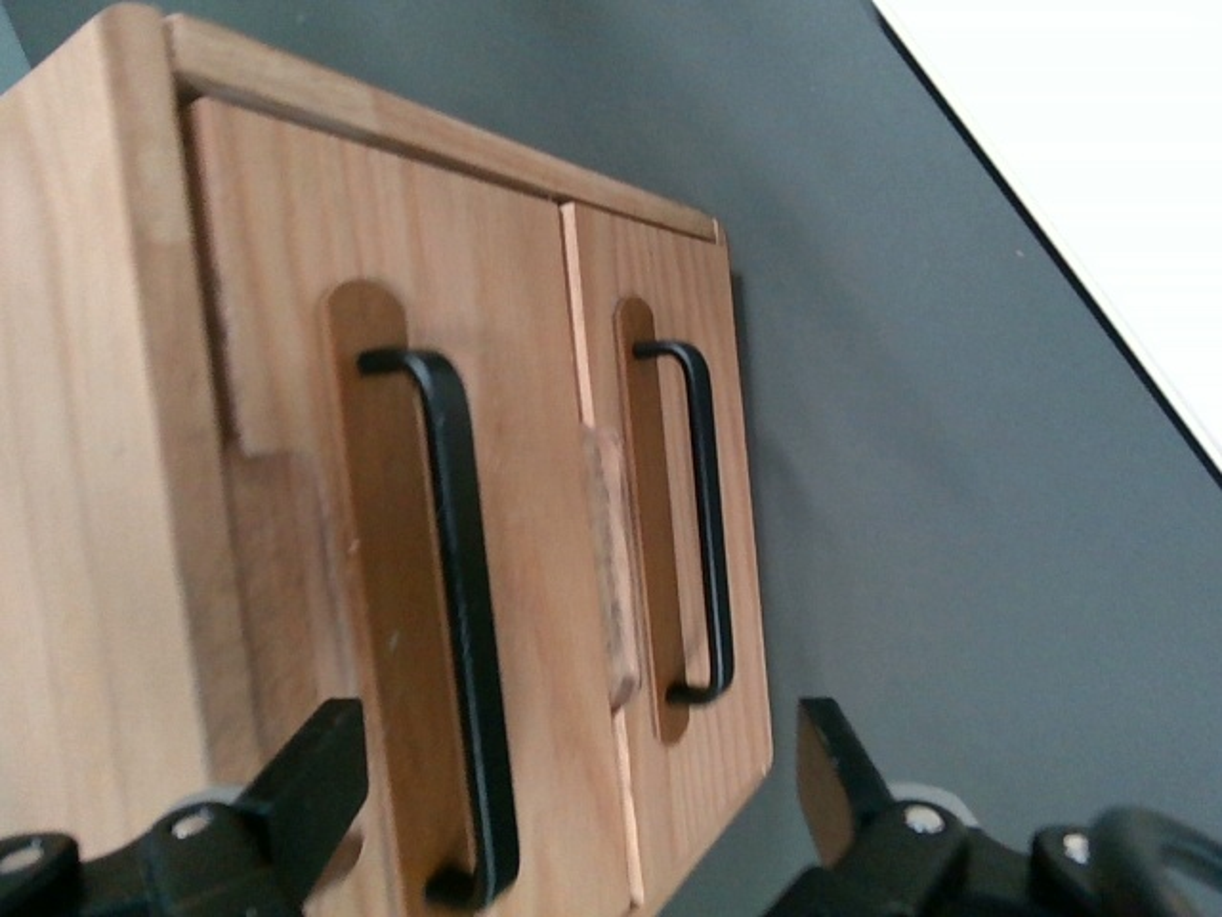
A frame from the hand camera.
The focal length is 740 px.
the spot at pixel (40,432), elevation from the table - 33.8 centimeters
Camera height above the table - 41.7 centimeters
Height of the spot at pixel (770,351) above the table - 0.0 centimeters
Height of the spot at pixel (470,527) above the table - 26.7 centimeters
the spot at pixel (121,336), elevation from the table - 33.6 centimeters
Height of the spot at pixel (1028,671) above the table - 0.0 centimeters
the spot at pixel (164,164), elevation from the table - 32.4 centimeters
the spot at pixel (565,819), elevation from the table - 22.3 centimeters
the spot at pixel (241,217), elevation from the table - 30.8 centimeters
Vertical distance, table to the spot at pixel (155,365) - 33.4 centimeters
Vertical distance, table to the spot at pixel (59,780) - 34.2 centimeters
